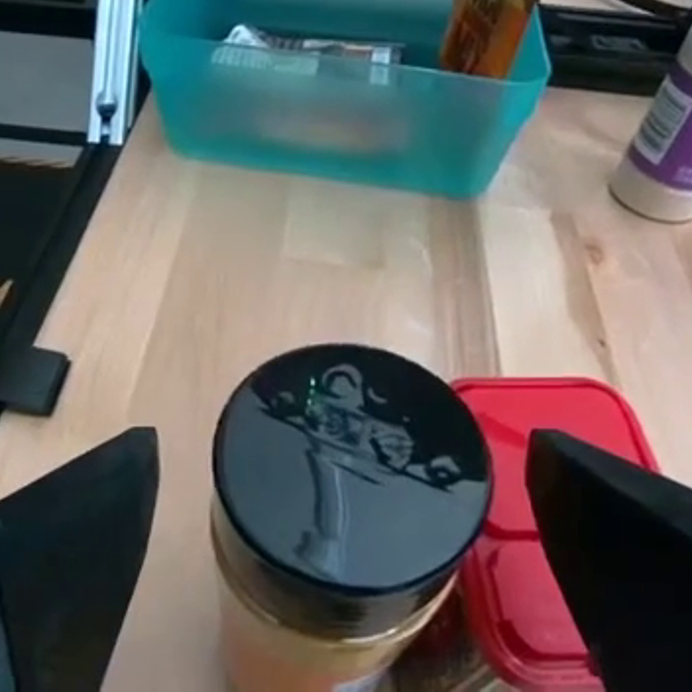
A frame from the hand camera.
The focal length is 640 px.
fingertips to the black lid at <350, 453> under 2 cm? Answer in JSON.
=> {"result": true}
